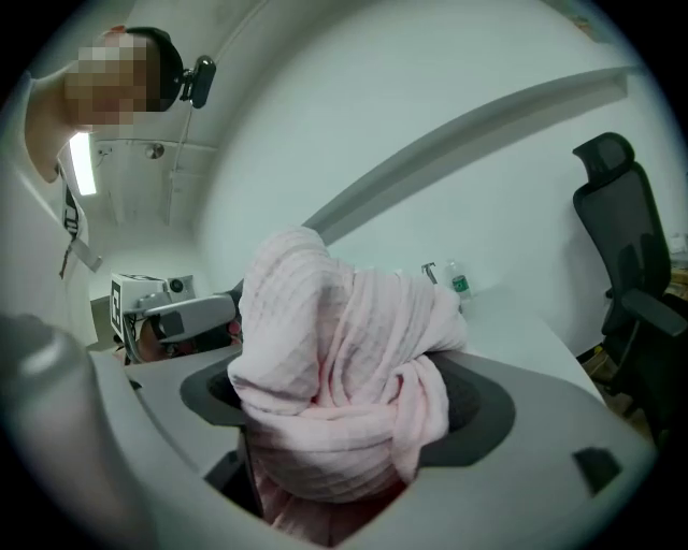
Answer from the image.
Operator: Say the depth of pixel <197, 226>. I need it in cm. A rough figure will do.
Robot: 211 centimetres
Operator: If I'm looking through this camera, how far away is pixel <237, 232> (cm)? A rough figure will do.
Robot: 137 centimetres
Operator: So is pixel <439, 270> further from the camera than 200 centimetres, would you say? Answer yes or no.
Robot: no
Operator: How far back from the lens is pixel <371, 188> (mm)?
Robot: 803 millimetres
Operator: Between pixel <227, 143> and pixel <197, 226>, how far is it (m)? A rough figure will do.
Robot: 1.56 metres
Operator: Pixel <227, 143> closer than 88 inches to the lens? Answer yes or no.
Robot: yes
